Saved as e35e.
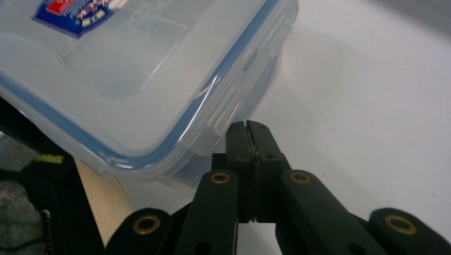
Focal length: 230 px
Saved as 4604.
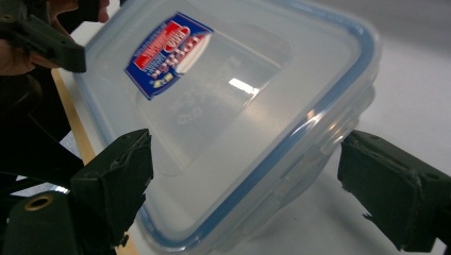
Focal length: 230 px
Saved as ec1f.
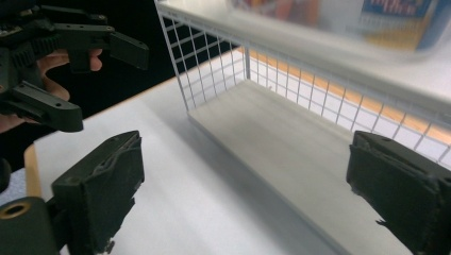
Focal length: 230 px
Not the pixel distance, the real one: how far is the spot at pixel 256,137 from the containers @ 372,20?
About 25cm
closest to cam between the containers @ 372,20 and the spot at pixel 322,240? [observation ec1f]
The containers @ 372,20
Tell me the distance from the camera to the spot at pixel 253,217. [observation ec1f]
About 29cm
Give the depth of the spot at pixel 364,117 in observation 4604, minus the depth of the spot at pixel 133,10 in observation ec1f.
-76cm
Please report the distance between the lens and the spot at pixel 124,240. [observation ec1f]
About 29cm
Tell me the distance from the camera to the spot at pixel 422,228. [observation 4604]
About 6cm
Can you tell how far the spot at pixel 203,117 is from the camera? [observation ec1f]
About 42cm
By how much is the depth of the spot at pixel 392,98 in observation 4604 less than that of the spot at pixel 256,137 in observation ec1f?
22cm
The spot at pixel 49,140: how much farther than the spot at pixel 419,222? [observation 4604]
About 36cm
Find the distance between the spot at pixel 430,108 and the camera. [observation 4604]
About 13cm
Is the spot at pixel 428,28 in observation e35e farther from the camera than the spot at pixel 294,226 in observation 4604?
Yes
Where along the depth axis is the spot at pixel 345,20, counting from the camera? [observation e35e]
About 18cm
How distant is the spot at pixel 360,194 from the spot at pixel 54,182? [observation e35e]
About 28cm
